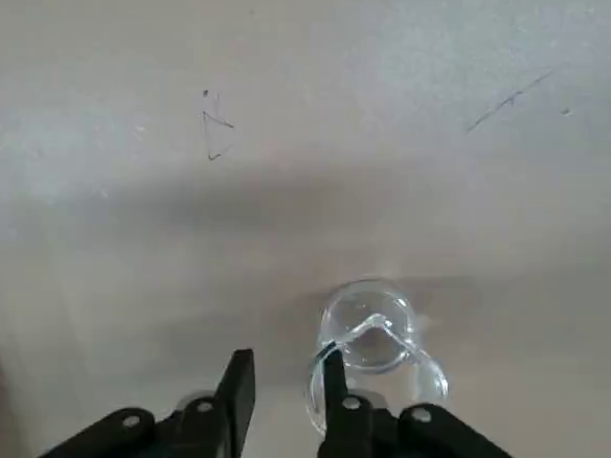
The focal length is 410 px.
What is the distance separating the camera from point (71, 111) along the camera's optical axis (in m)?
0.193

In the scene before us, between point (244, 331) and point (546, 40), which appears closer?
point (546, 40)

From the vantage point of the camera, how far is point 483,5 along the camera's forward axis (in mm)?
162

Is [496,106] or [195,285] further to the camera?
[195,285]

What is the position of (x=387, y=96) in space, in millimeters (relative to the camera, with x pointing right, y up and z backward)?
(36, 58, -175)

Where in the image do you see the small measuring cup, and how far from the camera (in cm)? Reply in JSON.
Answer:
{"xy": [370, 329], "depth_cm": 20.2}

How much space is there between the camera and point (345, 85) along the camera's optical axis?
176 mm

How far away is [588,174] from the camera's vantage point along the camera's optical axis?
173mm

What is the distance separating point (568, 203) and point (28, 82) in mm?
255

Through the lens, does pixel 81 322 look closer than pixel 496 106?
No

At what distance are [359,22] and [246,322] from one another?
0.150 meters

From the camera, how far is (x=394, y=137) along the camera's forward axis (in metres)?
0.178

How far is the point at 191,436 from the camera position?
0.309 ft

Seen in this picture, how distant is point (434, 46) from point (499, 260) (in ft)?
0.328

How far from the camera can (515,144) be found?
0.173 meters

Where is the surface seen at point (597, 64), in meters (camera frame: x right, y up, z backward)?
(0.120, 0.068, -0.162)

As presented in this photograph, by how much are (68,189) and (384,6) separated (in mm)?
172

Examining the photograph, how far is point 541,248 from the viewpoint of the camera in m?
0.182
